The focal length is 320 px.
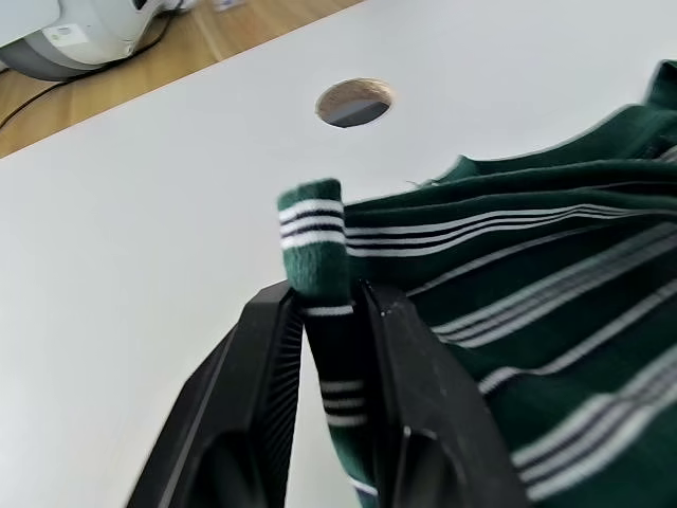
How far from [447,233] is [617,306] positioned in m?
0.06

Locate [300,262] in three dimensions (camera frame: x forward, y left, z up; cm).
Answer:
(7.9, 1.0, 0.2)

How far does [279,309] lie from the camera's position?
72mm

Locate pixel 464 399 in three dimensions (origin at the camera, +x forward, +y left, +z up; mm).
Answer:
(55, -21, -22)

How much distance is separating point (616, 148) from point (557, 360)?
10.6cm

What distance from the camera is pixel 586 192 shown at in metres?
0.12

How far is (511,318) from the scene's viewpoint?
0.11 m

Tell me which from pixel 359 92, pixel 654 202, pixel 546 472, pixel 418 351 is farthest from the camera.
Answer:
pixel 359 92

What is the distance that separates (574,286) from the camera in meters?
0.12

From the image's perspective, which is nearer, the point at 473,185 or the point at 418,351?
the point at 418,351

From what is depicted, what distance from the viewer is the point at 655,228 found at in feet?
0.39

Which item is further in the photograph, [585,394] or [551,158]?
[551,158]

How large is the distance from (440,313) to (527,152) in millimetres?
104

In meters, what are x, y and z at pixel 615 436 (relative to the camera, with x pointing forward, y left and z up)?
(0.094, -0.082, -0.049)

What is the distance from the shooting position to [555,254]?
4.68 inches

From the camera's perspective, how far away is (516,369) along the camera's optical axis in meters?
0.11

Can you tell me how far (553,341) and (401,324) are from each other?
0.238 ft

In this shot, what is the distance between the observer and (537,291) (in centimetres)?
11.5

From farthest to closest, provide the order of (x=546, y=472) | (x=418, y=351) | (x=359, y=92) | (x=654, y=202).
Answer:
1. (x=359, y=92)
2. (x=654, y=202)
3. (x=546, y=472)
4. (x=418, y=351)

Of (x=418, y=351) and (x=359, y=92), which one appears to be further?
(x=359, y=92)

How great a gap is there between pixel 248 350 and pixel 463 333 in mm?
79

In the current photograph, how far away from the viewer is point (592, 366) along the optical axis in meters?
0.10
